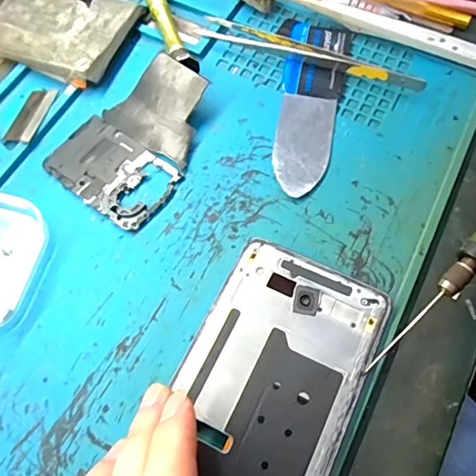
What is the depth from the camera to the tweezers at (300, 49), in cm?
25.9
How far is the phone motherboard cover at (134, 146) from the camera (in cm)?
23.4
